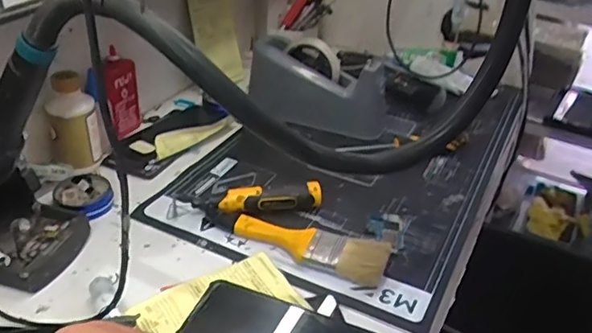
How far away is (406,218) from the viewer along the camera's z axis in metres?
0.656

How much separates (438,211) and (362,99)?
0.762ft

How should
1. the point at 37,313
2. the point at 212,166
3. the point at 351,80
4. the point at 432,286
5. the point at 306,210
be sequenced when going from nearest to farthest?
the point at 37,313 → the point at 432,286 → the point at 306,210 → the point at 212,166 → the point at 351,80

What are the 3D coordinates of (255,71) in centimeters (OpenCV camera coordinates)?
(-6.2, -14.5, 85.7)

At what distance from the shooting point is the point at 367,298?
54.3cm

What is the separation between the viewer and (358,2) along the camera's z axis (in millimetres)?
1063

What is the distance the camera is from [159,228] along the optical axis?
62.0cm

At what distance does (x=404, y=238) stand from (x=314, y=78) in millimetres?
307

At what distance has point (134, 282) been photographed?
1.803 feet

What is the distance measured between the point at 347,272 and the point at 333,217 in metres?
0.111

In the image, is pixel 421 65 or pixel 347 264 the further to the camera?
pixel 421 65

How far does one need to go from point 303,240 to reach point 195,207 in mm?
135

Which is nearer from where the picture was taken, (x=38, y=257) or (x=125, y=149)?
(x=38, y=257)

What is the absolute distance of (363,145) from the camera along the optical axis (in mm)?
829

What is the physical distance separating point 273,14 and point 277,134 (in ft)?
2.486

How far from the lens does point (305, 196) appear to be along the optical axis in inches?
25.48

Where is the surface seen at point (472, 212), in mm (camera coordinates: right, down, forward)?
(216, 57, 689)

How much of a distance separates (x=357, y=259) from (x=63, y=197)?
0.341m

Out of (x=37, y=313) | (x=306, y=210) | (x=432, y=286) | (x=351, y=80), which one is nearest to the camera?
(x=37, y=313)

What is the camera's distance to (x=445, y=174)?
748 millimetres

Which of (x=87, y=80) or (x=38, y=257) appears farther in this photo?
(x=87, y=80)

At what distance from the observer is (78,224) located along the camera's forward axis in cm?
58.1

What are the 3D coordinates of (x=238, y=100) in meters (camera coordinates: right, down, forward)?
(-0.039, -0.044, 0.377)
